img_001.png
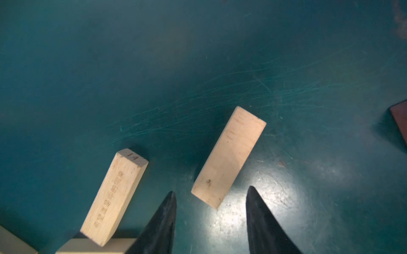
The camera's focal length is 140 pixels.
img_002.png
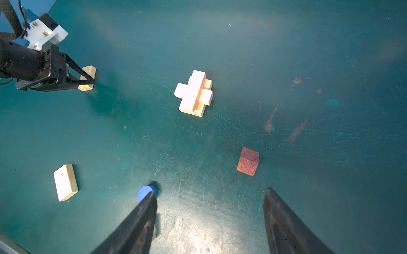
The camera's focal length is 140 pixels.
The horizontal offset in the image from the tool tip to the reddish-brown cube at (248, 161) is 7.5 cm right.
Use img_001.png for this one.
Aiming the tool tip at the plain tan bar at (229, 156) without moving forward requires 2.1 cm right and 1.2 cm up.
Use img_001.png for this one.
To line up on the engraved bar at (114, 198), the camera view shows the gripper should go down.
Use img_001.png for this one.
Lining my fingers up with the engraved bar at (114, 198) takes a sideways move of 7.5 cm left.
